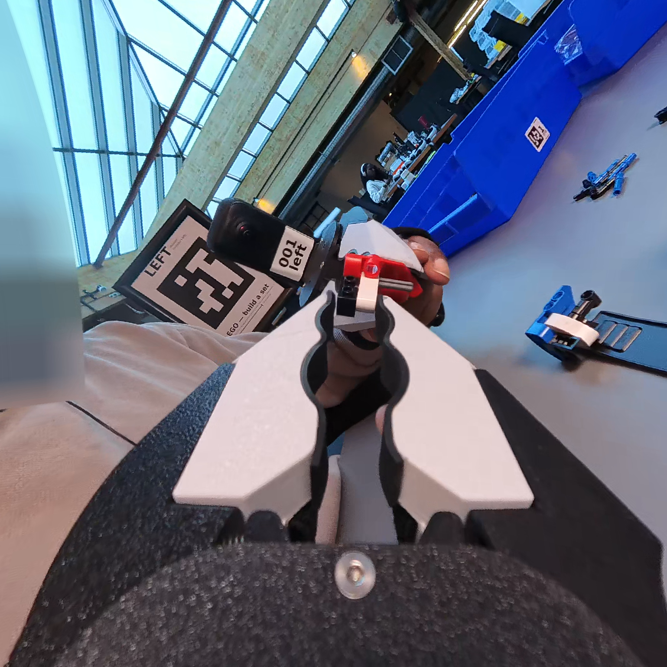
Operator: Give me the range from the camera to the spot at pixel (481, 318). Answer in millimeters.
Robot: 300 millimeters.
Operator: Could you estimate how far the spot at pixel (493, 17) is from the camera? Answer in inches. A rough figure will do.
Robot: 102 inches.
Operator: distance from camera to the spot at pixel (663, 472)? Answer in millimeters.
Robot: 115 millimeters.
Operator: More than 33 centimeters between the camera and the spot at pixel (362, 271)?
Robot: No.
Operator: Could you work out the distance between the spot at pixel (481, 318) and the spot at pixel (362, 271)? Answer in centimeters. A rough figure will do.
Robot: 19 centimeters.
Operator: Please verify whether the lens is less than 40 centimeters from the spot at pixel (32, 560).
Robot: Yes.
